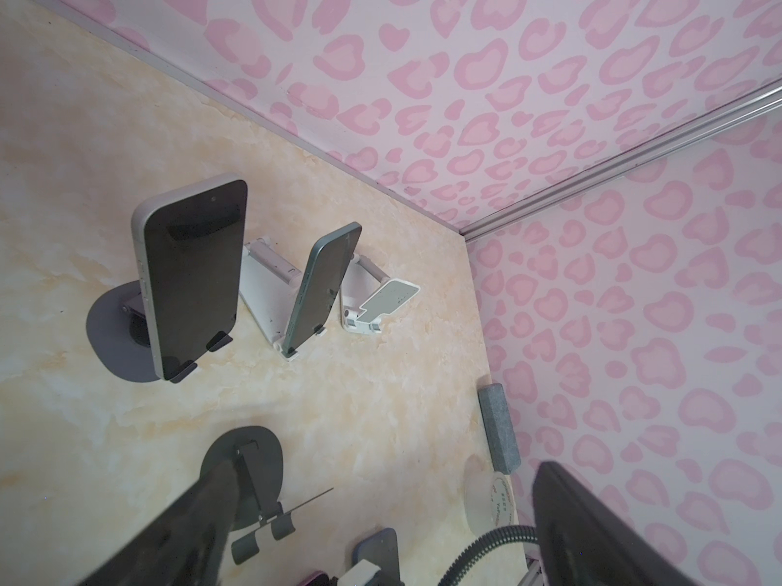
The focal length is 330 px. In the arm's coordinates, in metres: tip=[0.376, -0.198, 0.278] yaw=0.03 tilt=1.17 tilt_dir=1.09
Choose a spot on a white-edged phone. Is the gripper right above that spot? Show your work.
White-edged phone: pixel (189, 222)
Going straight down, the gripper lands at: (125, 471)
Error right in the image ≈ -0.044 m, after correcting for the viewing angle (in raw pixels, the point is right of the landing spot)
Error up in the image ≈ 0.116 m
Image right, in the arm's axes = (cos(yaw), sin(yaw)) = (cos(0.03), sin(0.03)) = (1.000, 0.030)
Image up, in the arm's axes = (-sin(yaw), cos(yaw)) = (-0.030, 1.000)
Move = error right * image right + error up * image up = -0.044 * (1.000, 0.030) + 0.116 * (-0.030, 1.000) = (-0.047, 0.115) m
Goal = tip + move = (0.376, -0.198) + (-0.047, 0.115) = (0.329, -0.083) m
Distance to move = sqrt((-0.047)^2 + 0.115^2) = 0.124 m
Lined up (within 0.02 m)? 0.124 >= 0.02, so no
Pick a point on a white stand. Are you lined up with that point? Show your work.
White stand: pixel (375, 294)
Going straight down, the gripper lands at: (125, 471)
Error right in the image ≈ 0.197 m
Error up in the image ≈ 0.192 m
Image right, in the arm's axes = (cos(yaw), sin(yaw)) = (cos(0.03), sin(0.03)) = (1.000, 0.030)
Image up, in the arm's axes = (-sin(yaw), cos(yaw)) = (-0.030, 1.000)
Move = error right * image right + error up * image up = 0.197 * (1.000, 0.030) + 0.192 * (-0.030, 1.000) = (0.191, 0.198) m
Goal = tip + move = (0.376, -0.198) + (0.191, 0.198) = (0.567, 0.000) m
Distance to move = sqrt(0.191^2 + 0.198^2) = 0.275 m
Lined up (within 0.02 m)? 0.275 >= 0.02, so no
